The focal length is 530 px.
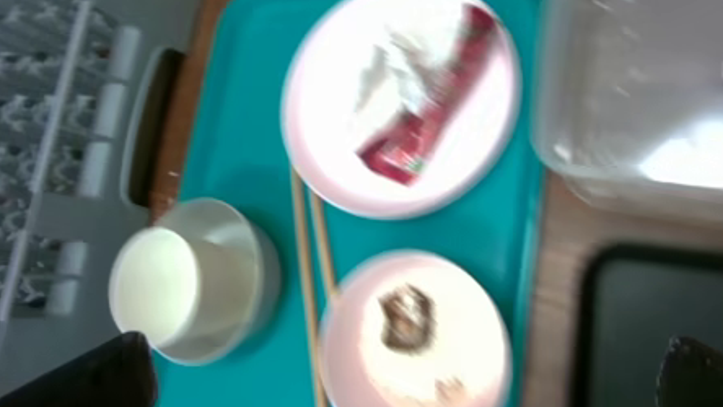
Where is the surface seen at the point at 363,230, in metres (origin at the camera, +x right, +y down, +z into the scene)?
(0.003, 0.020, 0.402)

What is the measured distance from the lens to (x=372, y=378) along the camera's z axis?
1.191ft

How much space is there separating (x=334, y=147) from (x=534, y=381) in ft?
0.723

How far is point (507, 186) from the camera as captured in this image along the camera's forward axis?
1.173 ft

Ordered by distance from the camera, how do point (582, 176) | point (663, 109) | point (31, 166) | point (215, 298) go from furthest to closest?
point (31, 166) > point (215, 298) > point (663, 109) > point (582, 176)

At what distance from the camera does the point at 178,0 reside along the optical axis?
1.673ft

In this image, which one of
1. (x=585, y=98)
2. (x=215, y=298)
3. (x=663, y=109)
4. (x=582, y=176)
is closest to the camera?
(x=582, y=176)

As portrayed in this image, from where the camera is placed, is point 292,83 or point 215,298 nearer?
point 215,298

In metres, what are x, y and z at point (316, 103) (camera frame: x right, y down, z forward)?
(-0.035, -0.081, 0.428)

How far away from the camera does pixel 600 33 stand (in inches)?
13.32

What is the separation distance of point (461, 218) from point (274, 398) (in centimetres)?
19.6

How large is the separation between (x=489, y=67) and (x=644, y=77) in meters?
0.102

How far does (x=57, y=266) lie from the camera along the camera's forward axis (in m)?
0.444

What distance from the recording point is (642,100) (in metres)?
0.321

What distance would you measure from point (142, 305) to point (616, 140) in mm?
330

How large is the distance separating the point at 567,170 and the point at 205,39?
39.6cm

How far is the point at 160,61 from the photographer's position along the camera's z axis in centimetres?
50.4

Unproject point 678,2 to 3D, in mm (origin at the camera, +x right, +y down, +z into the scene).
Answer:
(206, -131, 319)

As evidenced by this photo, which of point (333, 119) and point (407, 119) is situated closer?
point (407, 119)

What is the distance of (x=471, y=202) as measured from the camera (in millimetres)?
368

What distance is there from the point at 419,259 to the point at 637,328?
0.138 meters

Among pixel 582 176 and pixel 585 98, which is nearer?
pixel 582 176

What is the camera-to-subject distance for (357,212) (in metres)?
0.383
